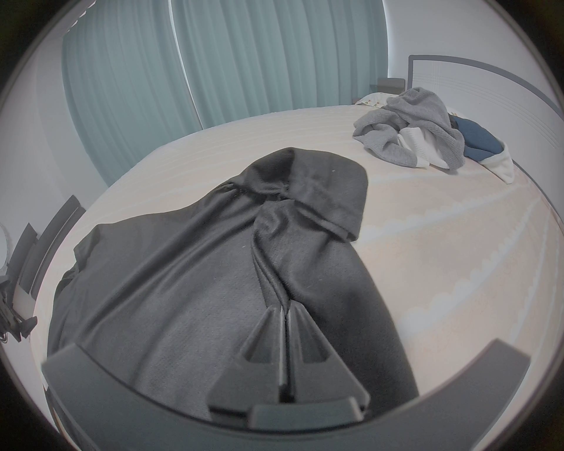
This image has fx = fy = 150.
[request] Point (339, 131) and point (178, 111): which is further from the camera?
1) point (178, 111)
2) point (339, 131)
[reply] 1
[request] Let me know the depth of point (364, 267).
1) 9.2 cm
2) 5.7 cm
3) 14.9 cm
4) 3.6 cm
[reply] 1
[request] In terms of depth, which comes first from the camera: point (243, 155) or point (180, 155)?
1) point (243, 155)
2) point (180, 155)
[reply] 1
